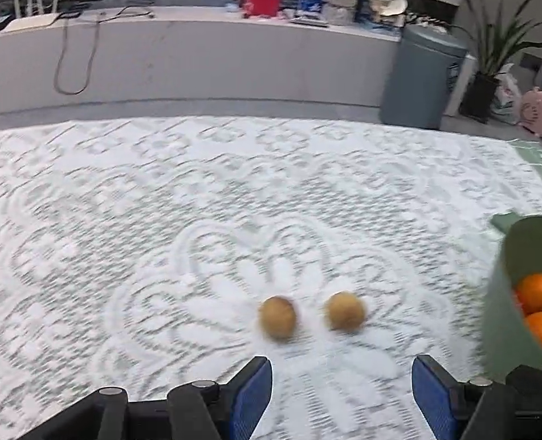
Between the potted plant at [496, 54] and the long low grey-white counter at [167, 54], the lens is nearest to the long low grey-white counter.
